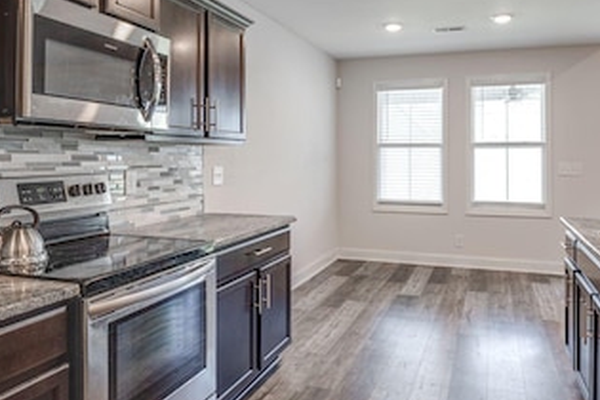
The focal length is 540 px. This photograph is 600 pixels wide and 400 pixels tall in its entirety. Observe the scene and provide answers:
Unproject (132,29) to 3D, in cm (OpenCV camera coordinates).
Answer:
(-66, -68, 211)

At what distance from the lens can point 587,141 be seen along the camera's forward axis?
5.52m

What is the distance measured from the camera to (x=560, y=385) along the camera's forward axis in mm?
3005

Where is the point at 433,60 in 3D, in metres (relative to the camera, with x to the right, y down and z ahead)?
(1.53, -1.61, 5.99)

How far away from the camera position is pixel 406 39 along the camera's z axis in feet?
17.2

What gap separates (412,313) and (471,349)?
83cm

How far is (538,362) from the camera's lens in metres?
3.33

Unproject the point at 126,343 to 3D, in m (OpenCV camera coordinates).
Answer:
(-0.56, 0.46, 1.80)

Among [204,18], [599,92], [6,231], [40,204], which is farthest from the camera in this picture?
[599,92]

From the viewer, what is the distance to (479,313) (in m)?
4.35

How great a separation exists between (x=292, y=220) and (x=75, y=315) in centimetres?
183

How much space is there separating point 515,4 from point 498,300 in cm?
248

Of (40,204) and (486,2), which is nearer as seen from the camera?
(40,204)

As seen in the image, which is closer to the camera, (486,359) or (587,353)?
(587,353)

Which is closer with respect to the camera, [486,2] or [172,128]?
[172,128]

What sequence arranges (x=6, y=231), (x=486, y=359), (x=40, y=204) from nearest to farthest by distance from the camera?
(x=6, y=231), (x=40, y=204), (x=486, y=359)

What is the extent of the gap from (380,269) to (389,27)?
2.61 m

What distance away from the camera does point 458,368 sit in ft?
10.7

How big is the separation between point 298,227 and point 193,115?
2587 millimetres

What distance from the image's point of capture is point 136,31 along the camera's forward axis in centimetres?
213

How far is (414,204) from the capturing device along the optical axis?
6244 millimetres

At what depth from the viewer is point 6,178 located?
6.82ft

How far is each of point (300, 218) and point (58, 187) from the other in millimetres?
3110
